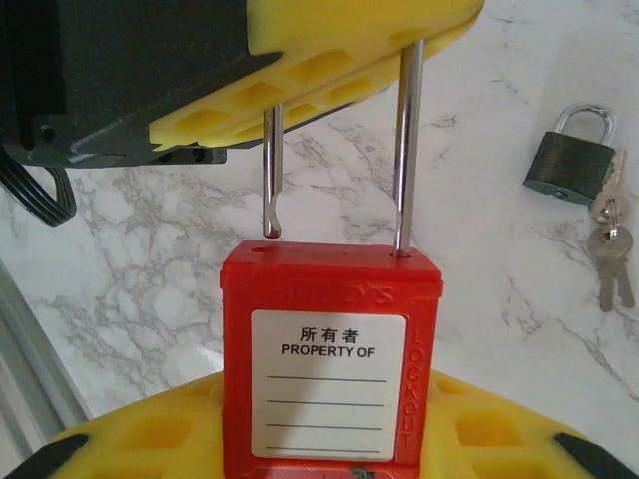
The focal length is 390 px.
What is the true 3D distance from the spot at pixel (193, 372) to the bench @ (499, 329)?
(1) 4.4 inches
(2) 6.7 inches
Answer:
(2) 6.7 inches
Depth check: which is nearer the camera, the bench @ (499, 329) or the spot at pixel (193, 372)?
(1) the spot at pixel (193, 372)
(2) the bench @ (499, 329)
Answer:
(2) the bench @ (499, 329)
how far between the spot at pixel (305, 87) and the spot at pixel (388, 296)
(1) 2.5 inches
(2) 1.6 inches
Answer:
(2) 1.6 inches
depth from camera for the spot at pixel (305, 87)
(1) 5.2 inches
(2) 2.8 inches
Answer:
(2) 2.8 inches
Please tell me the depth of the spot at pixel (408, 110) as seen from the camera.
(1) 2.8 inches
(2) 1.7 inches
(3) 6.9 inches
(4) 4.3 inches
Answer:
(1) 2.8 inches
